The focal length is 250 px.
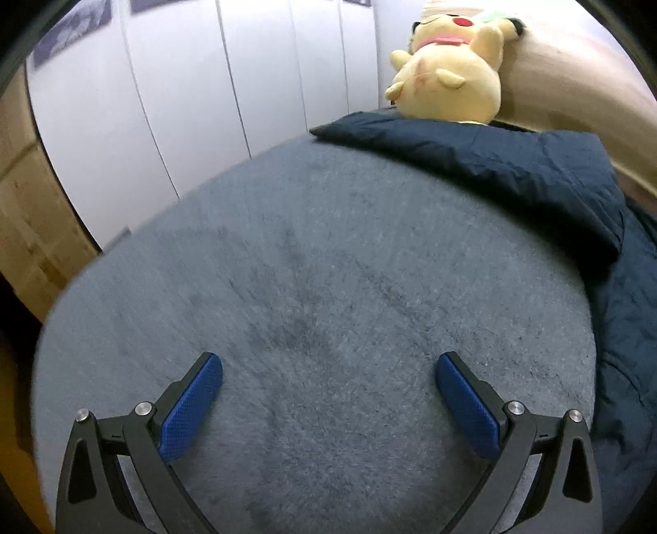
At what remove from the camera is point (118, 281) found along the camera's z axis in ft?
0.596

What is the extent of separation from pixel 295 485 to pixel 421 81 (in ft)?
1.537

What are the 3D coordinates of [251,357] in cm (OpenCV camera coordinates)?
(-4.0, 3.8, 12.2)

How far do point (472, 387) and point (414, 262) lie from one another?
88mm

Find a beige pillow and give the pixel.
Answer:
(575,82)

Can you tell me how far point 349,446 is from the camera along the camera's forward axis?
88 mm

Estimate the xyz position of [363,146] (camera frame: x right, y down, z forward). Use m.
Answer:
(0.044, -0.173, 0.284)

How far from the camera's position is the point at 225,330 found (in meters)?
0.135

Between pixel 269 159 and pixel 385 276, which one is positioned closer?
pixel 385 276

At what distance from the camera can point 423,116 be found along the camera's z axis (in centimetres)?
32.3

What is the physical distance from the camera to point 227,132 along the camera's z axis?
0.833 metres

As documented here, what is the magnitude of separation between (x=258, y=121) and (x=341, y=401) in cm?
114.5

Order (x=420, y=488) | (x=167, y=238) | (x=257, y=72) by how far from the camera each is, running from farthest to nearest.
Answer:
1. (x=257, y=72)
2. (x=167, y=238)
3. (x=420, y=488)

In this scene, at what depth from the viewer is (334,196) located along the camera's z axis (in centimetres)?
21.0

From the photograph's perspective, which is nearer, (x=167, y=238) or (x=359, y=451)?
(x=359, y=451)

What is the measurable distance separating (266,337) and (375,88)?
180.6 centimetres

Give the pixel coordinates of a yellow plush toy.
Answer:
(447, 78)

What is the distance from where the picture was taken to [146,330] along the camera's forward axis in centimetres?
14.1

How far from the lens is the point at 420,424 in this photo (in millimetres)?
90
